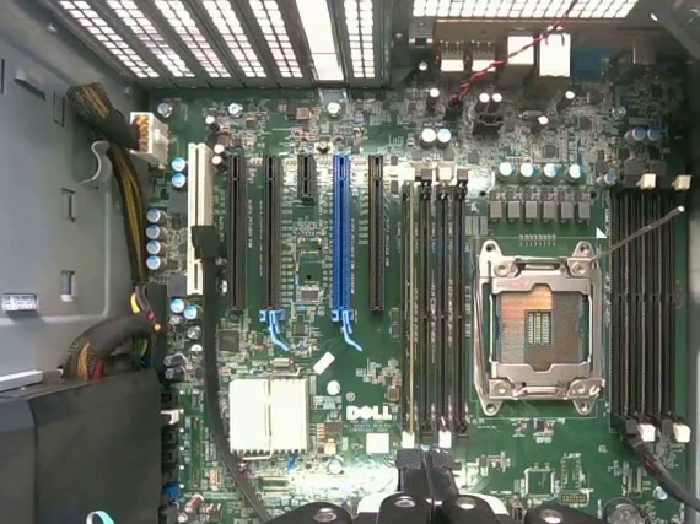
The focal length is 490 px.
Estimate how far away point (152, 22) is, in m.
0.22
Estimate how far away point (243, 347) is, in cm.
28.8
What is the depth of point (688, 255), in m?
0.29
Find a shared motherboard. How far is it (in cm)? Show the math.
Pixel: (426, 288)
Edges: (170, 316), (681, 298)
Span in the image = sqrt((681 - 170)^2 + (316 - 298)^2) = 511 px
Physical span: about 30.4 cm
Depth = focal length * physical span / span in the image = 490 * 30.4 / 511 = 29.2 cm
